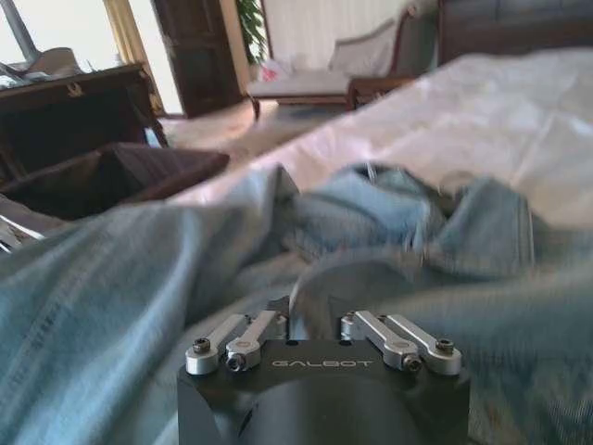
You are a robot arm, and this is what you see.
Q1. Can you tell how far the surface at [34, 203] is from the camera?
A: 1.4 m
B: 0.8 m
C: 2.5 m
D: 4.5 m
A1. B

Q2. What depth would a depth sensor at the camera report for the surface at [151, 55]?
A: 4.4 m
B: 9.4 m
A2. A

Q3. camera to the surface at [140, 25] distance pls
A: 3.0 m
B: 4.3 m
C: 6.2 m
D: 2.1 m
A3. B

Q4. Please tell me the depth of the surface at [412, 26] as seen from the camera.
A: 1.6 m
B: 1.0 m
C: 2.7 m
D: 4.5 m
A4. C

